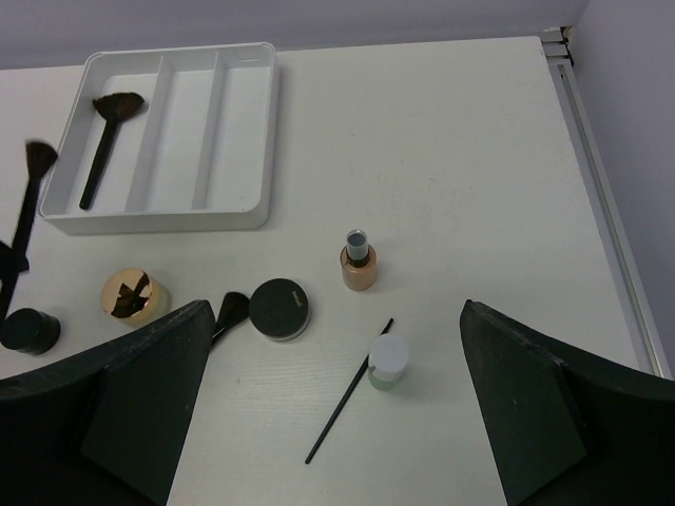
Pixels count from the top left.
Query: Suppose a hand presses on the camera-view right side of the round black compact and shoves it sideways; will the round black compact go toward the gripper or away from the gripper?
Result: away from the gripper
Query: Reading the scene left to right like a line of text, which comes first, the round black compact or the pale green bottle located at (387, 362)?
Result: the round black compact
